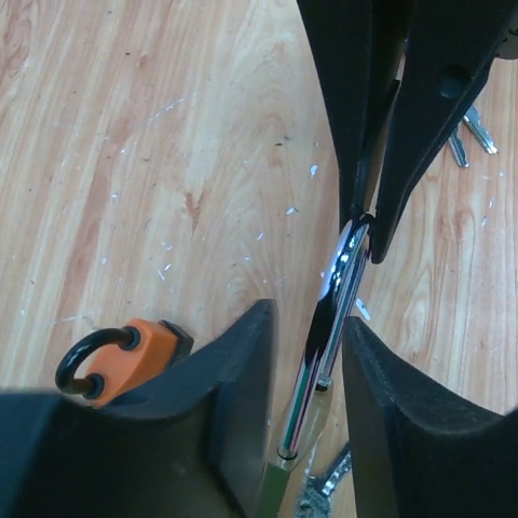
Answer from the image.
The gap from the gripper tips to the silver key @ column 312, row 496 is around eleven centimetres.
